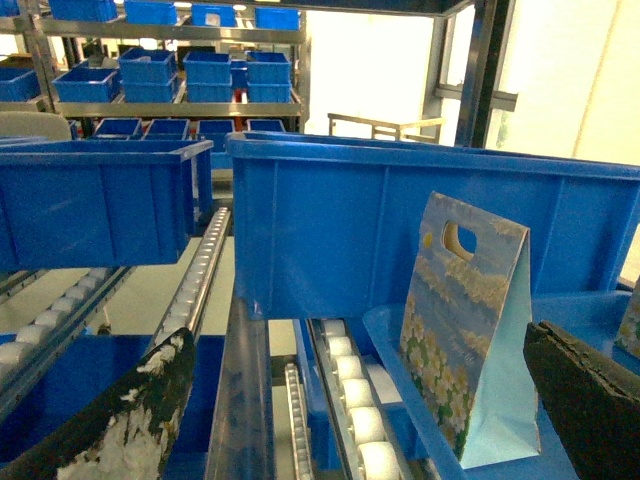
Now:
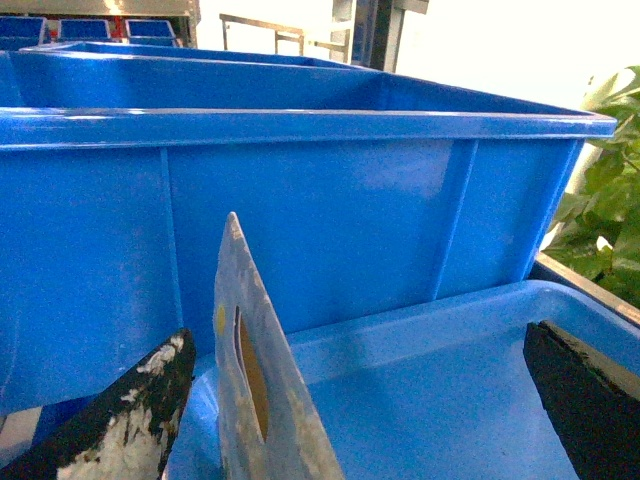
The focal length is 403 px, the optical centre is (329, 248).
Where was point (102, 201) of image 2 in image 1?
[352, 194]
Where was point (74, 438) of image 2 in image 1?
on the gripper
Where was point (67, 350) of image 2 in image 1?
[311, 283]
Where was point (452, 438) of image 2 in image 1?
hidden
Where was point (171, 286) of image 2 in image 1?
[373, 250]
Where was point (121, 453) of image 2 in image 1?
on the gripper
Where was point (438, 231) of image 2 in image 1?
[538, 240]
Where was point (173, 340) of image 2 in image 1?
on the gripper
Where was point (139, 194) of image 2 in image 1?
[370, 192]
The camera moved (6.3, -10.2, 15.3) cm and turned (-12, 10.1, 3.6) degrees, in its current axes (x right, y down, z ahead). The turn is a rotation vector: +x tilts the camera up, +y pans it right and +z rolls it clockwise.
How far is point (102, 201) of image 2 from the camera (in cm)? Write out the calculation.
Match in image 1: (352, 194)
Lens distortion: small
Corrected for the turn = (352, 194) rotated by (12, -10.1, -3.6) degrees = (273, 104)
Parallax in x = 273 - 102 = 171 px
Pixels from centre = 273 - 329 = -56 px
Depth = (focal length × move right - pixels from centre × move ahead) / parallax = (403 × 6.3 - (-56) × 15.3) / 171 = (2538.9 - (-856.8)) / 171 = 3395.7 / 171 = 19.9 cm
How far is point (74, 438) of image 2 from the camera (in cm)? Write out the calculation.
Match in image 1: it moves with the camera, so can't triangulate
Depth ≈ 6.4 cm
